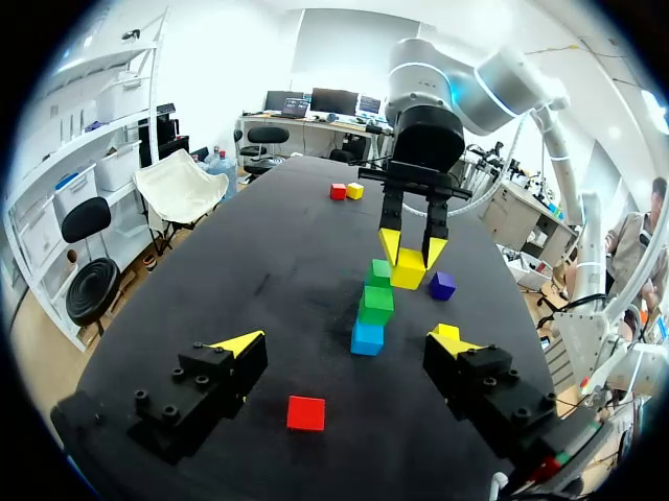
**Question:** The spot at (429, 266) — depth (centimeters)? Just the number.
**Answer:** 21.6

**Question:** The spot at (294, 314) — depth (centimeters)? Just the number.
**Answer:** 26.0

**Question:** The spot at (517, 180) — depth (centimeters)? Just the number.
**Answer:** 213.6

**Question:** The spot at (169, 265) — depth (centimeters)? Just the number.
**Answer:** 26.8

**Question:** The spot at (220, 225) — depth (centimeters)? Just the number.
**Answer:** 36.6

